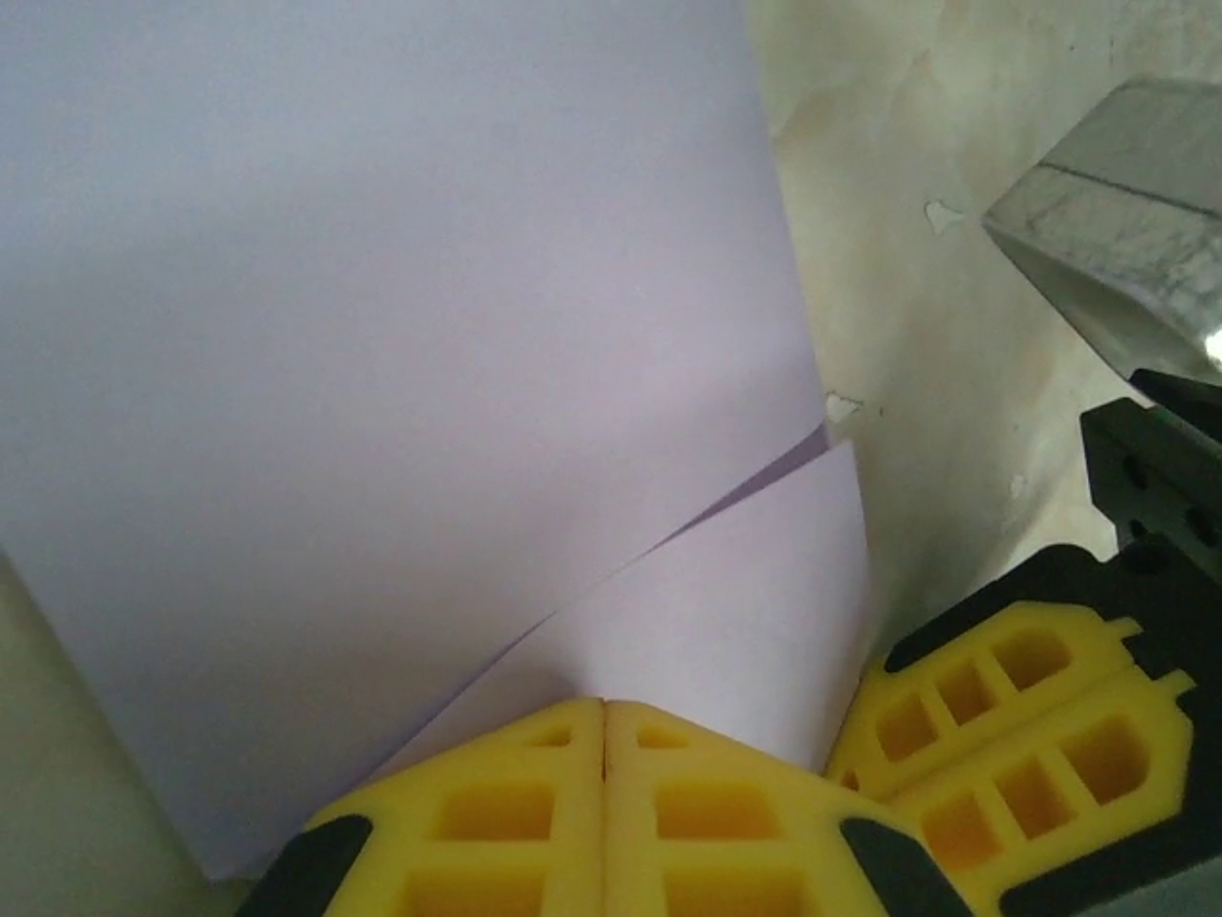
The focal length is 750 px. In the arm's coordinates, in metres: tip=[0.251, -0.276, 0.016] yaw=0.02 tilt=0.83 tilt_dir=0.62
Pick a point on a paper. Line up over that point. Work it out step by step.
Paper: pixel (405, 314)
Going straight down, the gripper lands at: (585, 730)
Error right in the image: about -0.025 m
Error up in the image: about 0.051 m
Image right, in the arm's axes = (cos(yaw), sin(yaw)) = (cos(0.02), sin(0.02)) = (1.000, 0.020)
Image up, in the arm's axes = (-sin(yaw), cos(yaw)) = (-0.020, 1.000)
Move = error right * image right + error up * image up = -0.025 * (1.000, 0.020) + 0.051 * (-0.020, 1.000) = (-0.026, 0.050) m
Target = tip + move = (0.251, -0.276) + (-0.026, 0.050) = (0.225, -0.226) m
Length of the move = sqrt((-0.026)^2 + 0.050^2) = 0.056 m
Lined up before the move (within 0.02 m)? 0.056 >= 0.02, so no
